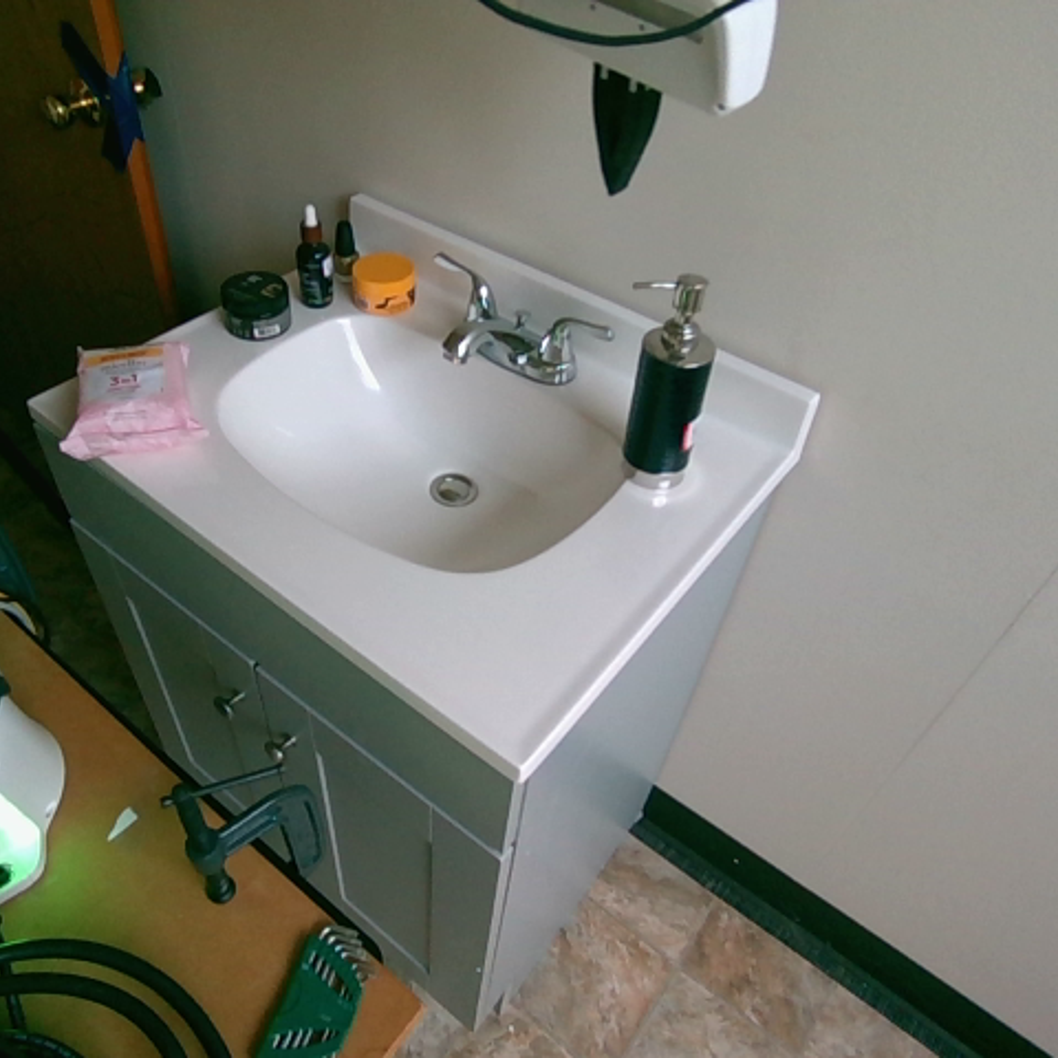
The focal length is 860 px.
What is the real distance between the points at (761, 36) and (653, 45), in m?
0.071
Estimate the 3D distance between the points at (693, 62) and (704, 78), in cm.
1.2
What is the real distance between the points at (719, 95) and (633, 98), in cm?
8.3
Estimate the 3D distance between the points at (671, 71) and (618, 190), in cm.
11.4
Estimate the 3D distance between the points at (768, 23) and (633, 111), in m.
0.112
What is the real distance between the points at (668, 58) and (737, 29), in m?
0.059
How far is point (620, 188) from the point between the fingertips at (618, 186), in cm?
1.1
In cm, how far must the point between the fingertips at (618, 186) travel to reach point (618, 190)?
1.2
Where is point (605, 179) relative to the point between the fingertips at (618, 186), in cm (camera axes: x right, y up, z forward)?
-1.2, 0.2, -0.9
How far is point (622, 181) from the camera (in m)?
0.660
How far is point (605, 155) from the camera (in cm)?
65.3
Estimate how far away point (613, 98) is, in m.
0.616
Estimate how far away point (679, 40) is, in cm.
54.0
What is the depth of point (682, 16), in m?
0.533
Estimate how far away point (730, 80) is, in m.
0.525
